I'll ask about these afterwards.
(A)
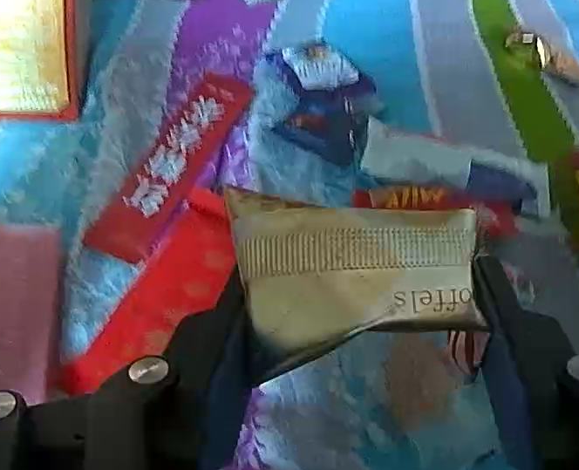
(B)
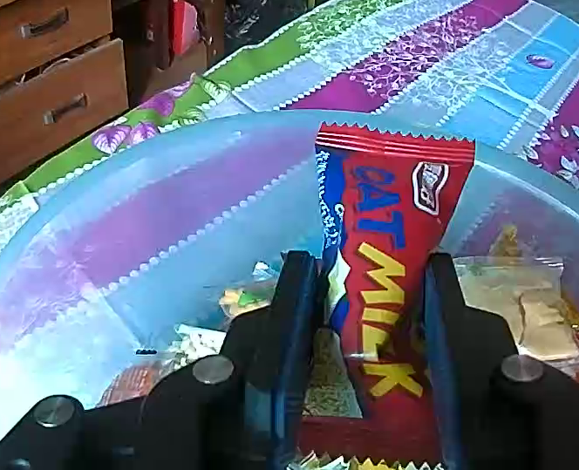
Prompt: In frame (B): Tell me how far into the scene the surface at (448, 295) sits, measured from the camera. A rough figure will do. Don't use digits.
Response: Four inches

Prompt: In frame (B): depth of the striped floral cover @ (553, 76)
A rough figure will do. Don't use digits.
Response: Twenty-four inches

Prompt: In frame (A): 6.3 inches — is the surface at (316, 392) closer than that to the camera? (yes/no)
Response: No

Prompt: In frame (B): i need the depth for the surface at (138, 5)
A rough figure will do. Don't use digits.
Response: Fifty-two inches

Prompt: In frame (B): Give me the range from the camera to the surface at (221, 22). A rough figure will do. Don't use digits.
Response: Forty-nine inches

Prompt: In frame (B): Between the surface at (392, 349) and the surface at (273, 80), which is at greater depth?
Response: The surface at (273, 80)

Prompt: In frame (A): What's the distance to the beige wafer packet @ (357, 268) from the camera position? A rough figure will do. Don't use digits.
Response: Four inches

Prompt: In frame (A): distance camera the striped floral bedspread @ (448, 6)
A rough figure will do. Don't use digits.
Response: Seventeen inches

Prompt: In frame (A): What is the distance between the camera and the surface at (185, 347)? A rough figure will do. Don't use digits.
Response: Four inches

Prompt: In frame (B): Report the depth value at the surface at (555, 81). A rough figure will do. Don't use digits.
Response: Twenty-three inches

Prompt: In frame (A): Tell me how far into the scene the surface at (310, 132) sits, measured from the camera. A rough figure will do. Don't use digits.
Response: Eleven inches

